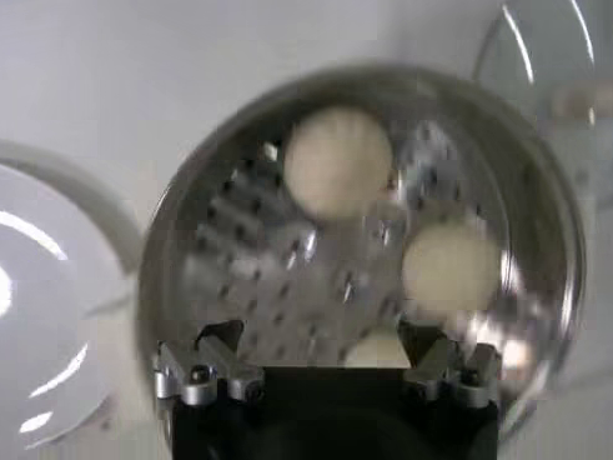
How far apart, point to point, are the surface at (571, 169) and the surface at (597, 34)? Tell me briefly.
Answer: Around 16.4 centimetres.
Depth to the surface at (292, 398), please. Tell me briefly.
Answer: 14.9 centimetres.
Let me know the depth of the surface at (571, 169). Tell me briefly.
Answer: About 53.7 centimetres.
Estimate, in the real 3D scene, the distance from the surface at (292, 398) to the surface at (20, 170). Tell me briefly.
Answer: approx 41.2 centimetres
